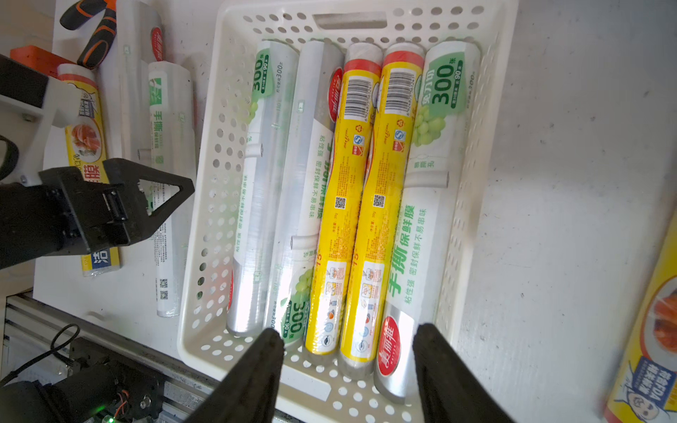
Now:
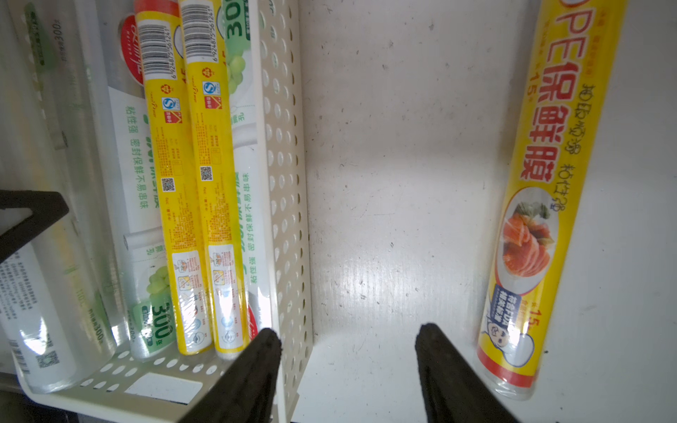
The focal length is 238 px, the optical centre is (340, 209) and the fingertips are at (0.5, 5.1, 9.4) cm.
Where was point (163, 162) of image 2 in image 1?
[341, 184]
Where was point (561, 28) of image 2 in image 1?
out of view
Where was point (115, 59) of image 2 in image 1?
[323, 99]
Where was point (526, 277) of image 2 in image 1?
out of view
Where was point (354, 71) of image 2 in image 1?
[513, 140]
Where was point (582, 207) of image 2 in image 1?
out of view
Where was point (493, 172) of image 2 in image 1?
[638, 250]
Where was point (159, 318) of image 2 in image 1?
[297, 314]
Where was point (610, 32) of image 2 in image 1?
out of view
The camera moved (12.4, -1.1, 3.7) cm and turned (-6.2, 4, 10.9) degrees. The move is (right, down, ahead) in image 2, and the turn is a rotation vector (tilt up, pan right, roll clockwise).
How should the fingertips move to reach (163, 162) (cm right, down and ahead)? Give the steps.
Same point in image 1: (341, 184)
Lens distortion: small
With the camera's turn undone = (341, 184) rotated by (6.2, -4, -10.9) degrees = (317, 159)
Parallax in x = 317 − 163 = 154 px
Pixels from centre = 317 − 340 = -23 px
Depth = (focal length × move right − pixels from centre × move ahead) ÷ parallax = (238 × 12.4 − (-23) × 3.7) ÷ 154 = (2951.2 − (-85.1)) ÷ 154 = 3036.3 ÷ 154 = 19.7 cm
Right of the camera ≈ -14.7 cm
Down from the camera ≈ -3.6 cm
From the fingertips = (right, down, depth) − fingertips = (-14.7, -3.6, 19.7) − (0.5, 5.1, 9.4) = (-15.2, -8.7, 10.3) cm
Between the fingers? no
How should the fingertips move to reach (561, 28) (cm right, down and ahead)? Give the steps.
Same point in image 1: out of view, so can't triangulate
Depth by eye ≈ 13.9 cm
Right of the camera ≈ 13.0 cm
Down from the camera ≈ -9.9 cm
From the fingertips = (right, down, depth) − fingertips = (13.0, -9.9, 13.9) − (0.5, 5.1, 9.4) = (12.5, -15.0, 4.5) cm
Between the fingers? no
